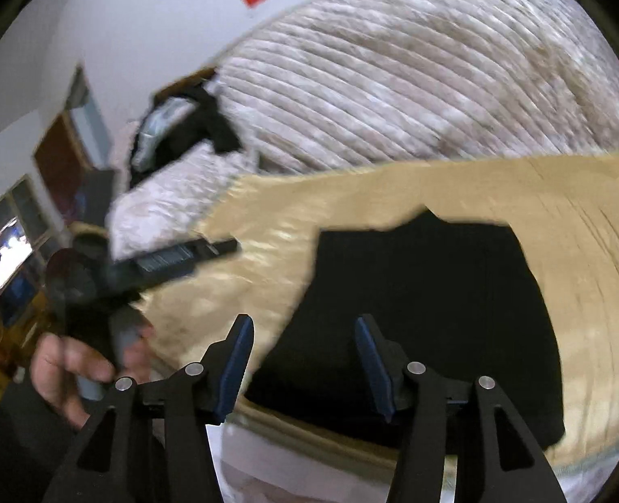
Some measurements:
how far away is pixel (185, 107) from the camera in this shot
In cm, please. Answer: 55.7 cm.
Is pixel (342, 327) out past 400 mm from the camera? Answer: No.
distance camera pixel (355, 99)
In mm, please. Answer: 467 mm.
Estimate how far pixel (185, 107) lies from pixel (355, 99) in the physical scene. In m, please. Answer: 0.466 m.
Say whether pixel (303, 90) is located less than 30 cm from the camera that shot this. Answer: No.
